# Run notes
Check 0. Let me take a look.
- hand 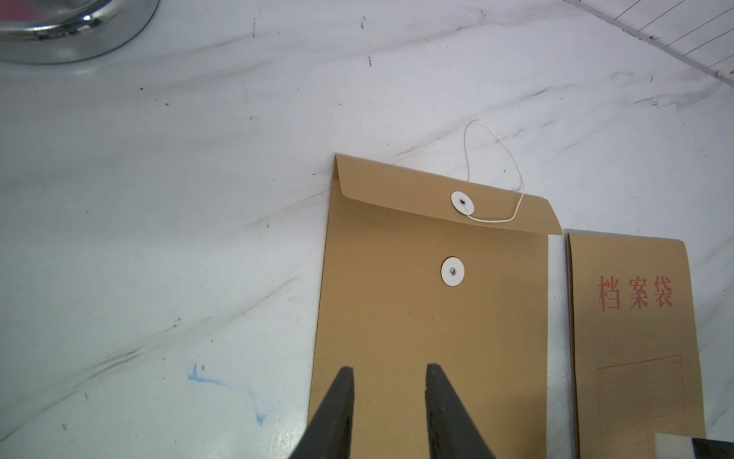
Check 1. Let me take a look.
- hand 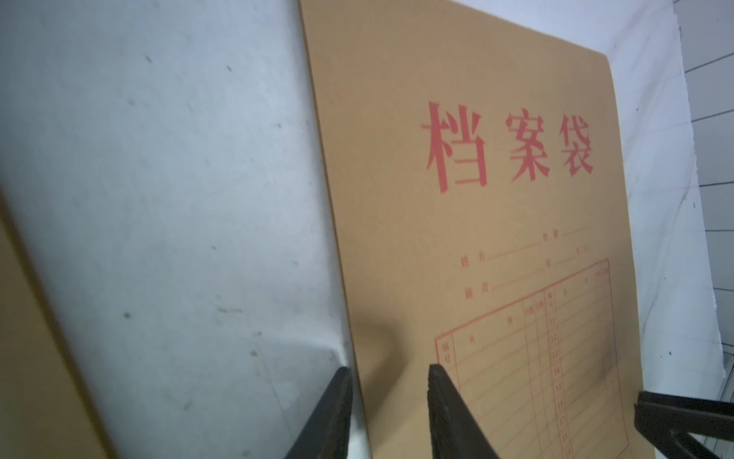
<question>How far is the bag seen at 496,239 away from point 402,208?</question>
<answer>5.8 cm.</answer>
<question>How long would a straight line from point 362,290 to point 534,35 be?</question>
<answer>17.6 cm.</answer>
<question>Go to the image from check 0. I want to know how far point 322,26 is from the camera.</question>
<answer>22.2 cm.</answer>
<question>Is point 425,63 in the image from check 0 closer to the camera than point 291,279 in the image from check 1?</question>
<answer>Nope.</answer>
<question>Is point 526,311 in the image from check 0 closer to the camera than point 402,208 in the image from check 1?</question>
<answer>Nope.</answer>
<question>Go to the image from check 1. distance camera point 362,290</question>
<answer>10.0 cm.</answer>
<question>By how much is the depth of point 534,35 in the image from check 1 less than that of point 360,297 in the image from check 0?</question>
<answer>5.6 cm.</answer>
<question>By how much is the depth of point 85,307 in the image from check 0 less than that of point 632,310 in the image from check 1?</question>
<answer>5.5 cm.</answer>
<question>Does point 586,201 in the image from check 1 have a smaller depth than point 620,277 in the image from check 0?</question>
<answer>Yep.</answer>
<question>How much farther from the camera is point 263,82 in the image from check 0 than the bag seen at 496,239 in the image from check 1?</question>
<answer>6.8 cm.</answer>
